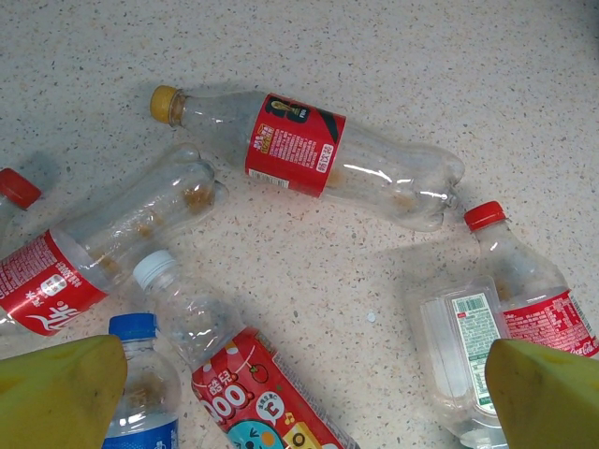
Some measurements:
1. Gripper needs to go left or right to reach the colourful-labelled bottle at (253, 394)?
left
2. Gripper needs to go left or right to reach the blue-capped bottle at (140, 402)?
left
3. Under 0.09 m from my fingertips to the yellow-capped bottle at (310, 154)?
No
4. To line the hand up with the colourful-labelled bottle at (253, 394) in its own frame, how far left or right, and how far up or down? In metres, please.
left: 0.031, then down: 0.122
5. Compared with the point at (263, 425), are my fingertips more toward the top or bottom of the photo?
Top
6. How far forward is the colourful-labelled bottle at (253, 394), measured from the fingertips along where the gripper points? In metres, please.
0.084
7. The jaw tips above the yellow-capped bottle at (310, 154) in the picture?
No
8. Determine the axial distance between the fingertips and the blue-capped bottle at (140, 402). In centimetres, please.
8.2
